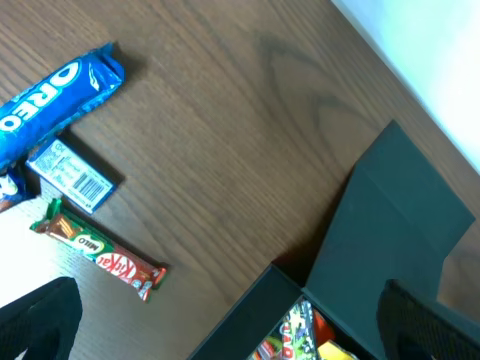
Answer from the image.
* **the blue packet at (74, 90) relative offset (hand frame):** left by 5.4 inches, up by 0.7 inches and forward by 8.9 inches
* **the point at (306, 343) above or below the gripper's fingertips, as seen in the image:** below
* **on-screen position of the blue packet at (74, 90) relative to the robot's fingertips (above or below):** above
